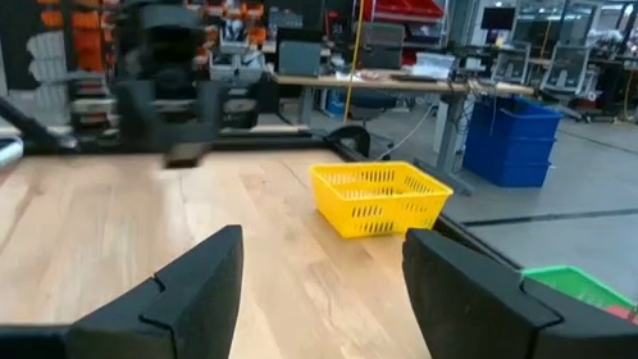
the green basket at x=568, y=278 vertical alignment error from the gripper's centerline, hand camera: down by 14.9cm
lateral correction for the yellow basket at x=379, y=199: right
the green basket at x=568, y=278 lateral side relative to the gripper: right
TCP advance needed to reach the yellow basket at x=379, y=199: 33.2cm
